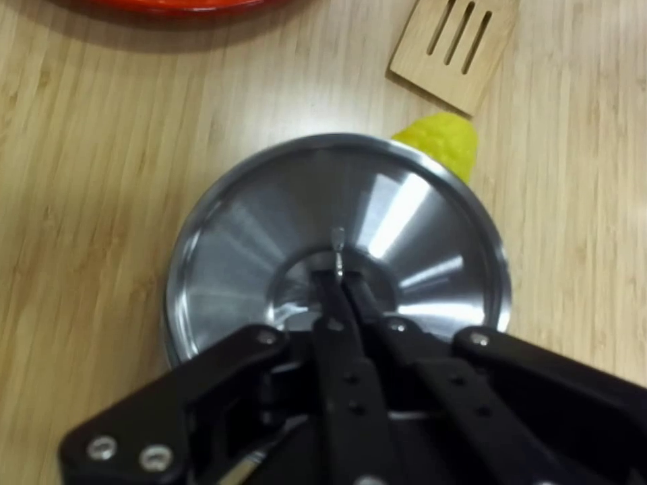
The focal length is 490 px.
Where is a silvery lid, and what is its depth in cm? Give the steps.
Position in the image: (253, 249)
Endpoints: (171, 257), (494, 227)
Size in pixels = sqrt((494 - 171)^2 + (257 - 227)^2) = 324 px
Physical size ≈ 11.1 cm
Depth = focal length * physical size / size in pixels = 490 * 11.1 / 324 = 16.8 cm
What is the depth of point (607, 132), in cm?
30.6
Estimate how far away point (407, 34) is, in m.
0.289
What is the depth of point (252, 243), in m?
0.173
